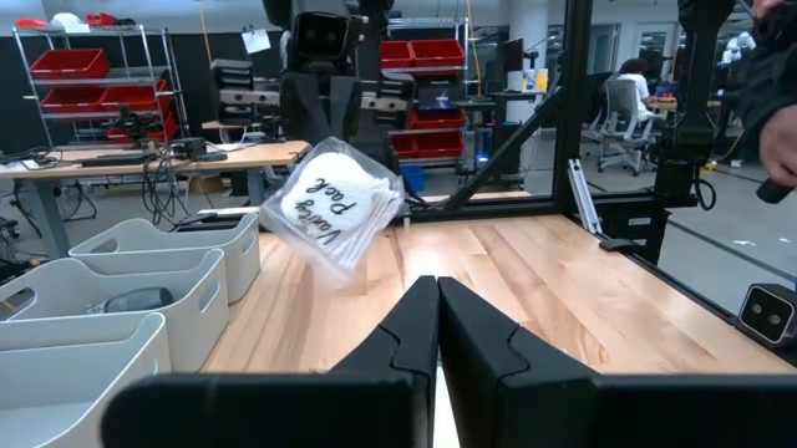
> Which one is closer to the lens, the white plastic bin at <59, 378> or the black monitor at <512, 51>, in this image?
The white plastic bin
